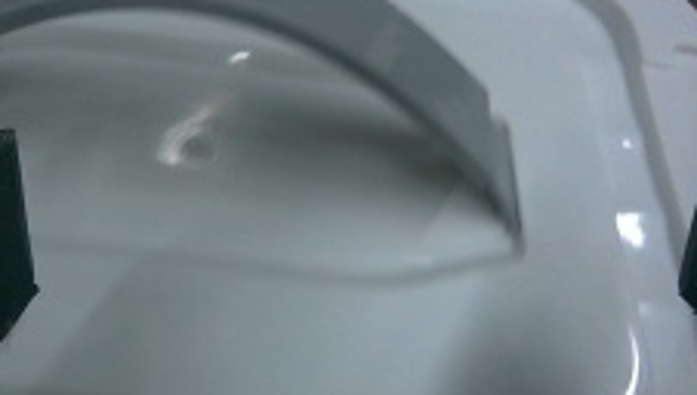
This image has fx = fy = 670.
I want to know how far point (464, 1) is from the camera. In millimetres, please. around 183 mm
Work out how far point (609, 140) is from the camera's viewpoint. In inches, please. around 6.7 in
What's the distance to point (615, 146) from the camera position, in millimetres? around 169 mm
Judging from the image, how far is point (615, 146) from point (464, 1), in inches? around 2.2 in
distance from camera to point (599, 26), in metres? around 0.186 m
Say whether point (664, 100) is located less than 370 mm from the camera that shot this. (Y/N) Y
